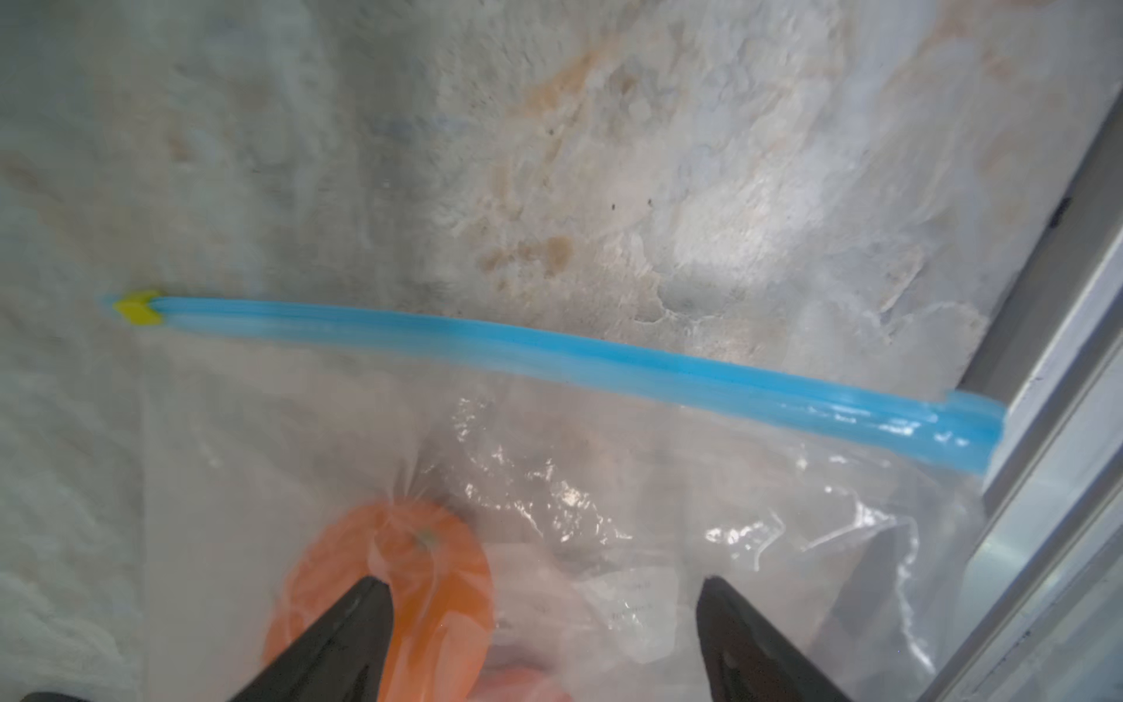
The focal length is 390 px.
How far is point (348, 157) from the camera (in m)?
0.12
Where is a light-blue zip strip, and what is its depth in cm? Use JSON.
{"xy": [731, 386], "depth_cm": 13.6}
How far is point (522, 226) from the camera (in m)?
0.12
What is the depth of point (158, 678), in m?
0.25
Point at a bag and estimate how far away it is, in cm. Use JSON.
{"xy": [540, 476], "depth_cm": 16.1}
